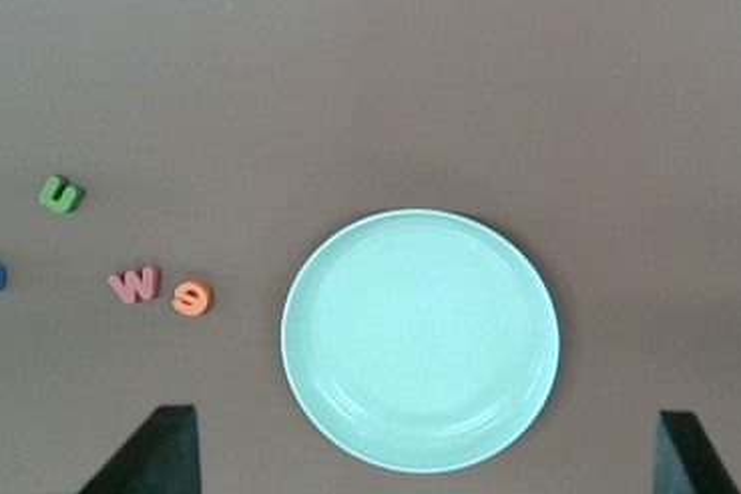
Ignore everything else; how wide is the green plate near (420, 342)? around 7.8 inches
Camera distance of the green plate near (420, 342)? around 22.5 inches
